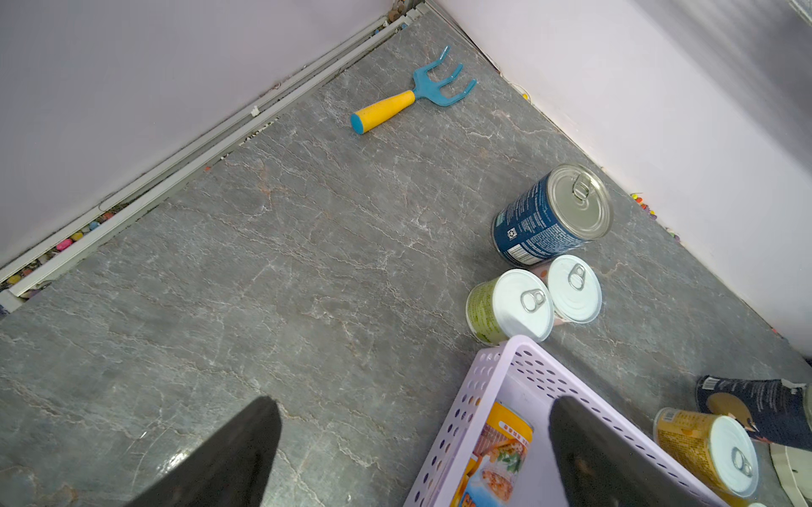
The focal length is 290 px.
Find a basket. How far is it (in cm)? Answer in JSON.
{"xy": [534, 382], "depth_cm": 32.3}
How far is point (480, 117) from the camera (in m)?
0.45
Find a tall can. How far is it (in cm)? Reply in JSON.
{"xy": [559, 215], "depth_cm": 29.1}
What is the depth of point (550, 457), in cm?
32.5
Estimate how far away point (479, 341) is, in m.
0.34
